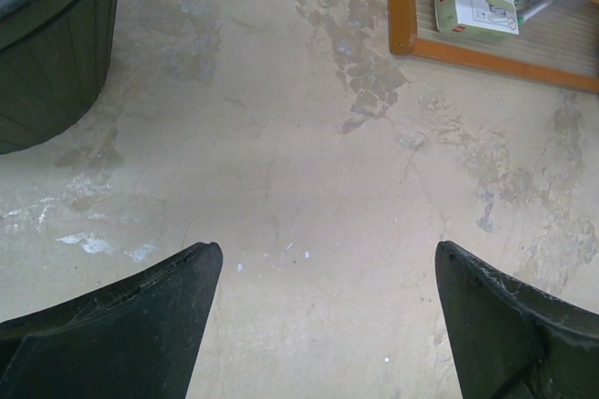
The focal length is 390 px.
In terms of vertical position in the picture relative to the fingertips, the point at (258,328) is further down.
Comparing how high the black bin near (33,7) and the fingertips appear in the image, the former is higher.
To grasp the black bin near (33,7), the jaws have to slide left.
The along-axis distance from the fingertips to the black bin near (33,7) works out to 16 millimetres.
